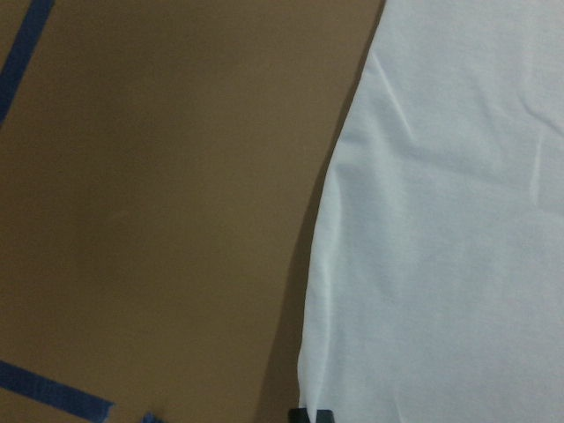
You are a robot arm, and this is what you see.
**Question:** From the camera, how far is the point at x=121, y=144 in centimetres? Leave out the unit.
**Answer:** 17.9

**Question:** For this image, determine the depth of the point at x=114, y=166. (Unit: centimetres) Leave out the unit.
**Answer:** 17.8

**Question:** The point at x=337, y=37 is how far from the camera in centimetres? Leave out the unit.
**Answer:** 18.3

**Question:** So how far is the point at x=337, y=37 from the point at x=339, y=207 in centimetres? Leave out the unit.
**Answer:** 7.6

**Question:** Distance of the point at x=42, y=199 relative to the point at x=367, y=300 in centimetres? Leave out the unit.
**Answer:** 14.6

